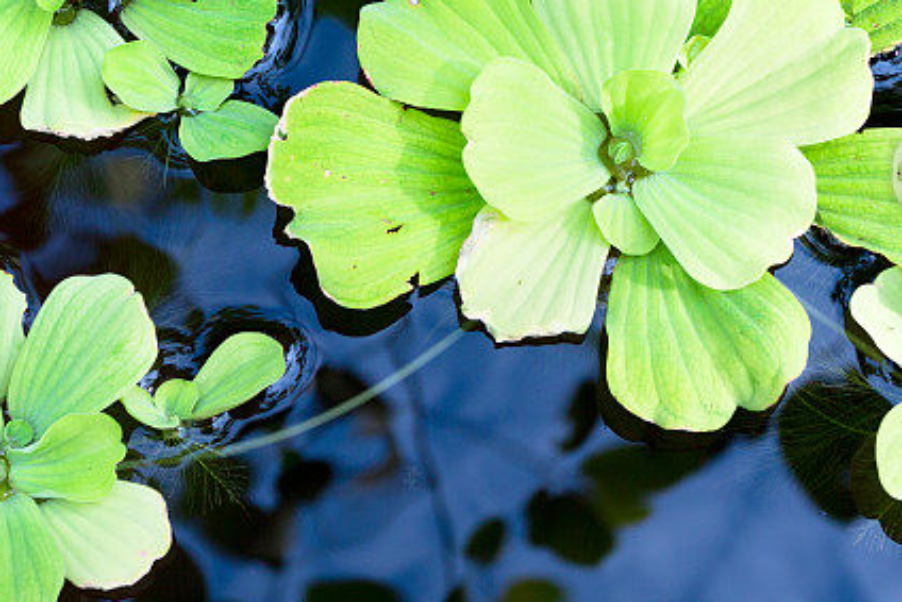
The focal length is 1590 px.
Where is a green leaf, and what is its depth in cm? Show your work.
Location: (371, 192)
Opposite edges: (303, 92), (432, 281)
Apparent size = sqrt((432 - 303)^2 + (281 - 92)^2) = 229 px
Real size ≈ 6.4 cm
Depth = focal length * real size / apparent size = 1590 * 6.4 / 229 = 44.4 cm
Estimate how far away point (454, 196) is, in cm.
45.1
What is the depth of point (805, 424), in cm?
43.9
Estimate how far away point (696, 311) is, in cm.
43.5
